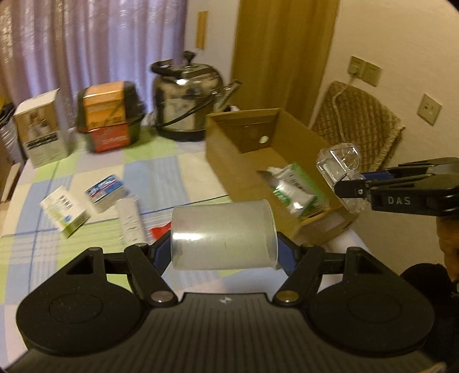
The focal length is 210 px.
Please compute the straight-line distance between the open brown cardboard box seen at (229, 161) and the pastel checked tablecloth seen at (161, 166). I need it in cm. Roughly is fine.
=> 20 centimeters
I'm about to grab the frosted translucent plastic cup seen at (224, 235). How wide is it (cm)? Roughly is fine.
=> 4 centimeters
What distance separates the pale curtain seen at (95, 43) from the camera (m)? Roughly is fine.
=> 1.00 meters
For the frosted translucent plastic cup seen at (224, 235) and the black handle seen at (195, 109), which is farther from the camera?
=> The black handle
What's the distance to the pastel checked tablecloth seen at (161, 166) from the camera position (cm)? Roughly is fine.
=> 52 centimeters
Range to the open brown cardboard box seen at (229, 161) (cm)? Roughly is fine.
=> 41 centimeters
